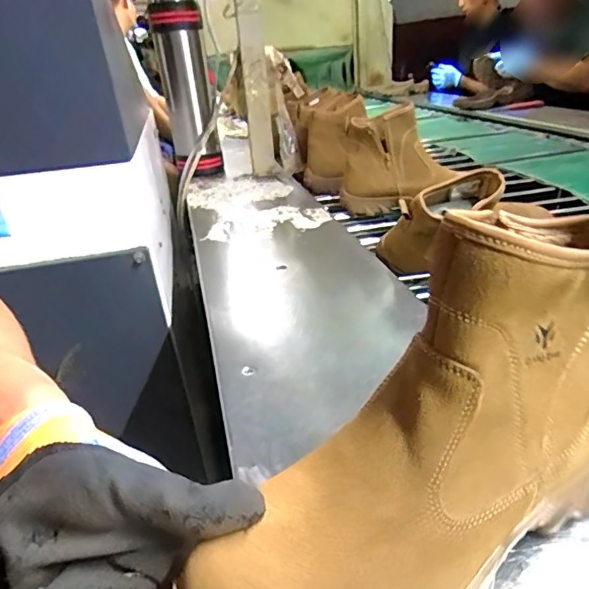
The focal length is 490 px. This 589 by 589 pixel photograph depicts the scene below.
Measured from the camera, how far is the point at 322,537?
0.208 m

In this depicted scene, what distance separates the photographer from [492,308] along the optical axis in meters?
0.207

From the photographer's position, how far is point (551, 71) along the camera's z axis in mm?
2062

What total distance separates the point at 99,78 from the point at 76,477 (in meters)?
0.547

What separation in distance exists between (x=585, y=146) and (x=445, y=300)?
1365mm

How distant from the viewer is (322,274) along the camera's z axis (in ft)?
2.146

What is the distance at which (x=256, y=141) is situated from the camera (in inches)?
48.46

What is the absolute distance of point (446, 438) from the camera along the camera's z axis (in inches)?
8.53

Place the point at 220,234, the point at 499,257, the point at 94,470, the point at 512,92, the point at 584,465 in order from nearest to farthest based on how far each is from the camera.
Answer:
the point at 499,257 → the point at 94,470 → the point at 584,465 → the point at 220,234 → the point at 512,92

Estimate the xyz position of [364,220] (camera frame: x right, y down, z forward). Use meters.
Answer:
(0.138, -0.140, 0.992)

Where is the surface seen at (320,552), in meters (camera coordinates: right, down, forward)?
(0.011, 0.113, 0.203)

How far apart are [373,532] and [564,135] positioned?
1.543 meters

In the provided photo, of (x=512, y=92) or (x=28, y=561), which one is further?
(x=512, y=92)

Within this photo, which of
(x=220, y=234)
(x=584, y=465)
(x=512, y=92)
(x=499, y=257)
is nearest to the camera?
(x=499, y=257)

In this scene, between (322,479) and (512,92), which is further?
(512,92)

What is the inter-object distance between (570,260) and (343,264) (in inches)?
17.94

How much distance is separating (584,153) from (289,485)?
53.93 inches

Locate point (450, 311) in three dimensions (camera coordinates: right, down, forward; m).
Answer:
(0.067, 0.008, 0.211)

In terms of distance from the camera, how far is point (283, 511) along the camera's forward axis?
22.3 cm

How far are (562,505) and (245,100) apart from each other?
3.703 ft

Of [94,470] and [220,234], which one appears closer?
[94,470]

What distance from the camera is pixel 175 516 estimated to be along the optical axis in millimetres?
208

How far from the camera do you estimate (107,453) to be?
0.226 m
